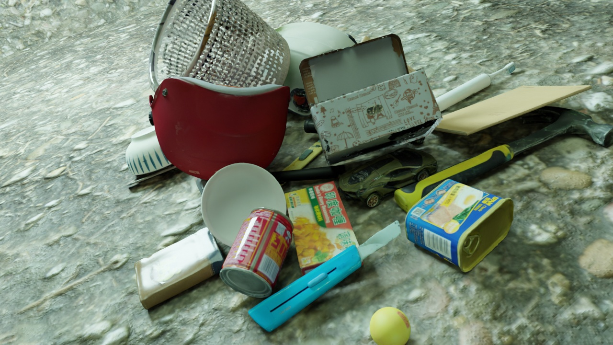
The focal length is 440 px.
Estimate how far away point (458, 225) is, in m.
0.50
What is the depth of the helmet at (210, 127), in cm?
69.1
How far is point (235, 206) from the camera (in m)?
0.59
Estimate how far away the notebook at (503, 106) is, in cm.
70.9
